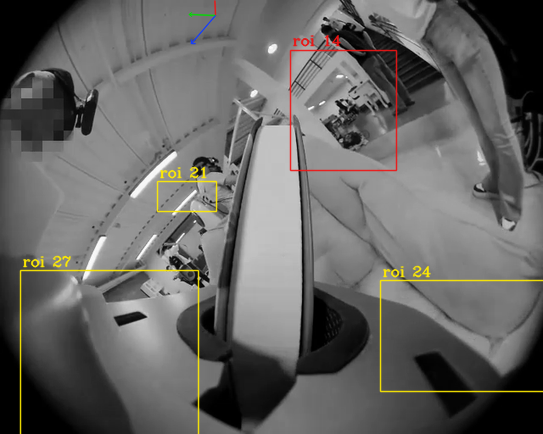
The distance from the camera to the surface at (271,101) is 4.9 feet.
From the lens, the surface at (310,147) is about 1.2 feet away.
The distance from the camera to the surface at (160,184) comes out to 8.6 feet.
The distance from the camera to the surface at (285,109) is 4.9 feet.
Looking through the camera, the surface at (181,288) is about 14.1 feet away.
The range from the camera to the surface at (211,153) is 12.4 feet.
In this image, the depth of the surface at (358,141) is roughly 4.7 feet.
